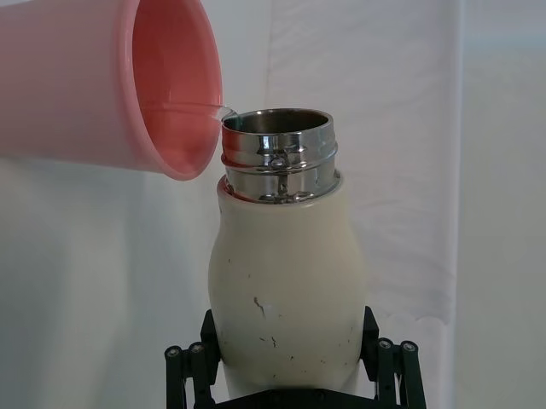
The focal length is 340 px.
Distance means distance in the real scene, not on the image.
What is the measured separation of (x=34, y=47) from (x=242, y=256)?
88 millimetres

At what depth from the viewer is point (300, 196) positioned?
112 millimetres

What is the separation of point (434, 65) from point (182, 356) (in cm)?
51.4

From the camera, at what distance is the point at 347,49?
1.684ft

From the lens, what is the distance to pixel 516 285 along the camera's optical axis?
20.05 inches

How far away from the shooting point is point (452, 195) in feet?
1.556

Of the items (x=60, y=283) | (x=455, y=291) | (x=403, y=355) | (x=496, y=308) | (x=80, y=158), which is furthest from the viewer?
(x=496, y=308)

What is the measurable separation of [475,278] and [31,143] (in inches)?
22.91

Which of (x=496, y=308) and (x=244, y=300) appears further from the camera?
(x=496, y=308)

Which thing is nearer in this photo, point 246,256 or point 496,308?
point 246,256

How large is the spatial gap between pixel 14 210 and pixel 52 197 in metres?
0.020

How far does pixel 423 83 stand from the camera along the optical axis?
48.6 cm

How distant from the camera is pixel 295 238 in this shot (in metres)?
0.114

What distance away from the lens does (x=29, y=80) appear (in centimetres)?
9.5

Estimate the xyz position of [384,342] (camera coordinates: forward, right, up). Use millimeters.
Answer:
(146, 48, -58)

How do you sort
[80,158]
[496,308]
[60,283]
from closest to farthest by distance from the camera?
[80,158]
[60,283]
[496,308]

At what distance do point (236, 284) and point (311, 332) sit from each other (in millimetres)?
33

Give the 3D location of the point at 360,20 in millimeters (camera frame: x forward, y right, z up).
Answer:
(510, 130, 291)

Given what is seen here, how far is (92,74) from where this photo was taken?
0.087 m

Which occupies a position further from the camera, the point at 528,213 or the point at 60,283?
the point at 528,213

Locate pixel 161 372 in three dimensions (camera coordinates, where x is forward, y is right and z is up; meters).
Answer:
(0.270, -0.092, -0.132)

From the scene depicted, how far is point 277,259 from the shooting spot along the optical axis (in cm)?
11.6

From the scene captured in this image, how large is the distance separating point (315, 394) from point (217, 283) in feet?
0.188
